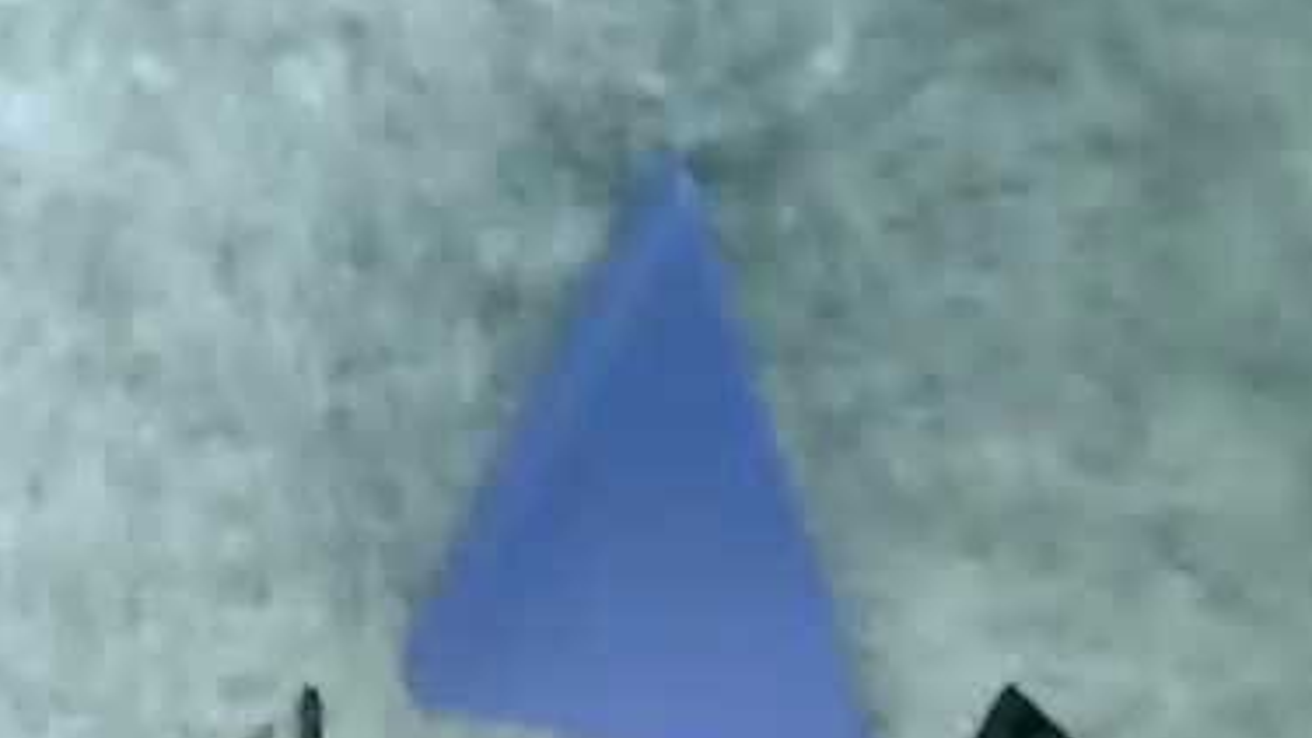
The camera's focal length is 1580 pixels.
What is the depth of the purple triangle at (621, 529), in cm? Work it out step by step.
Actual size: about 3.1 cm
Edge pixels: (428, 592), (787, 476)
Size in pixels = sqrt((787 - 428)^2 + (592 - 476)^2) = 377 px
Distance from the camera = focal length * actual size / size in pixels = 1580 * 3.1 / 377 = 13.0 cm
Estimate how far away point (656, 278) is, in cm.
11.4
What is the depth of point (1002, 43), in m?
0.110
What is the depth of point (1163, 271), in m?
0.122
